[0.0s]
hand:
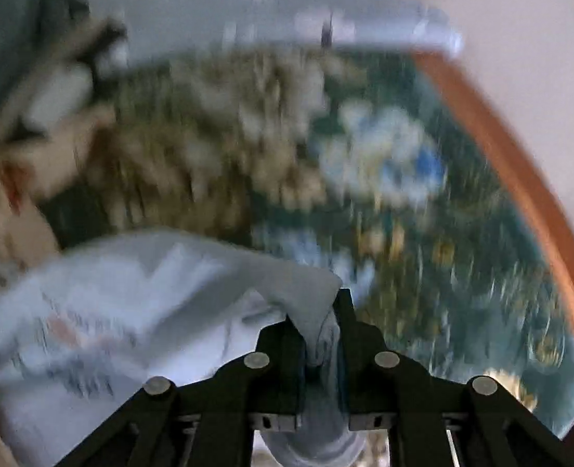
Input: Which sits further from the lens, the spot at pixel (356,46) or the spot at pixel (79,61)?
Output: spot at pixel (356,46)
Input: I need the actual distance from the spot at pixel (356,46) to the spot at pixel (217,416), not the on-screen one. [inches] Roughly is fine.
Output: 26
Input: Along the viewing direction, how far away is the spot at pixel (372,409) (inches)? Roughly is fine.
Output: 3
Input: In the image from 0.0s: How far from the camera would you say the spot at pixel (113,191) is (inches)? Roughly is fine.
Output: 13
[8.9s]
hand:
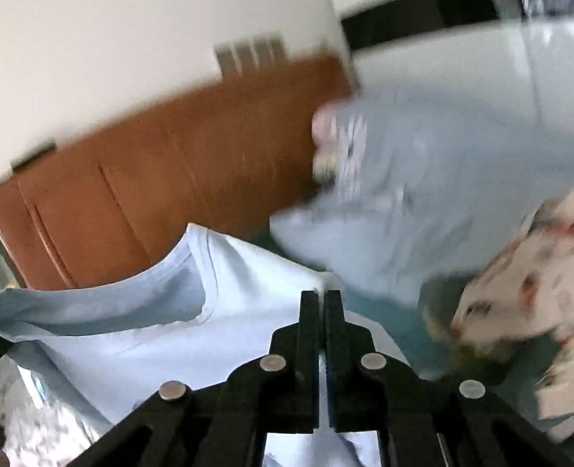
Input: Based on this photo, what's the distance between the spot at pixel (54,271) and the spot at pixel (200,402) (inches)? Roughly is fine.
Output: 42
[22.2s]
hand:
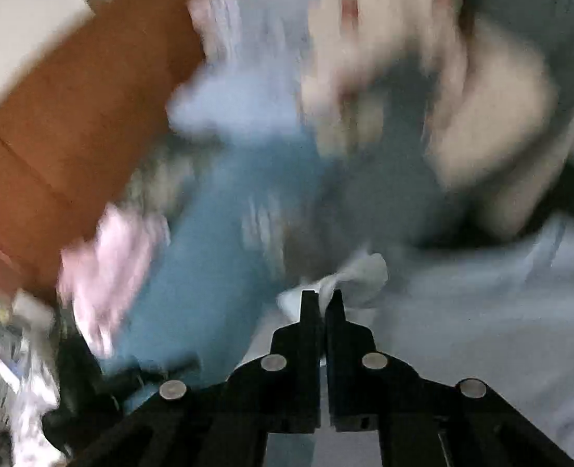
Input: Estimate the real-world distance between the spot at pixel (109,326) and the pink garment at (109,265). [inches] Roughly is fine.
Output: 5
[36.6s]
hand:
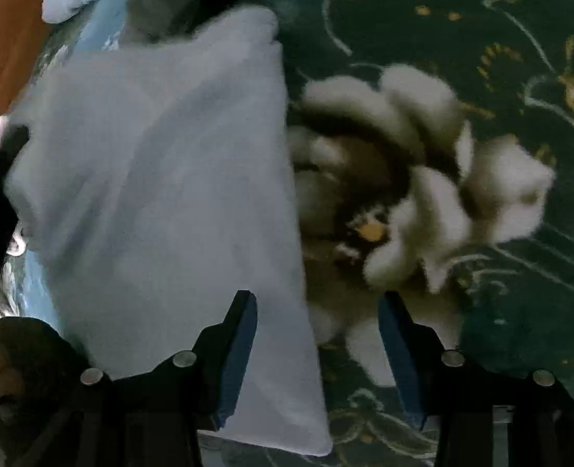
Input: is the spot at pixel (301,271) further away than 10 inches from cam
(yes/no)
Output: No
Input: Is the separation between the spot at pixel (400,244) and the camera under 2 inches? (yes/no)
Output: No
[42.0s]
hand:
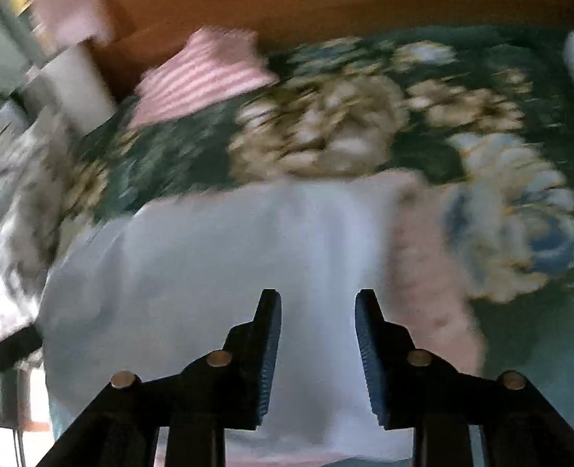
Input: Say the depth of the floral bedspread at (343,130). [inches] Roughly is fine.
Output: 14
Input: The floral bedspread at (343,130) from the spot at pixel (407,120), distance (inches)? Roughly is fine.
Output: 3
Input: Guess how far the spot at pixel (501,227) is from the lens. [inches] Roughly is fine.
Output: 10
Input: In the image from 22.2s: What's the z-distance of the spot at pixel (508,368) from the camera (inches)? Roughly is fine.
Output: 8
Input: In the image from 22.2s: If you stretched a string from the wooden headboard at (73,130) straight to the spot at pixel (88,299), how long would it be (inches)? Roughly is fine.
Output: 27
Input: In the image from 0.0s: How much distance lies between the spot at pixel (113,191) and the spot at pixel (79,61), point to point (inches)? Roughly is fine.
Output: 10
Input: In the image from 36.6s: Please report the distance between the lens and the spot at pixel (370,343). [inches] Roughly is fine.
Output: 5
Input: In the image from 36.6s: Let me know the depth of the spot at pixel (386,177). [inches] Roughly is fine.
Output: 5
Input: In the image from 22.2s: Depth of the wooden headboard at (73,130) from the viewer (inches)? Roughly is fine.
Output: 35
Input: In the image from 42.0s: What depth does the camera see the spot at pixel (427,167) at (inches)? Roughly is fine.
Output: 12
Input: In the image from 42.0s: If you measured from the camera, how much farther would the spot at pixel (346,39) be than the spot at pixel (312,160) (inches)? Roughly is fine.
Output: 4
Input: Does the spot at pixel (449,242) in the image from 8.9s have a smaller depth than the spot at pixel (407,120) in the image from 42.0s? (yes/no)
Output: No
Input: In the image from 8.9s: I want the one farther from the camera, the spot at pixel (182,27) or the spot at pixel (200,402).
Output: spot at pixel (182,27)
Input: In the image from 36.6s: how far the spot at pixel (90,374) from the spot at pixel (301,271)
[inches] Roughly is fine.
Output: 3
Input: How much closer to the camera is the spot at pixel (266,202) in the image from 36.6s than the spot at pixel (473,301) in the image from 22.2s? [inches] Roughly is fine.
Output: 4
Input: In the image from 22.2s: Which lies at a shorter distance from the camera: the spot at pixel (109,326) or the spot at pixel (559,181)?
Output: spot at pixel (559,181)
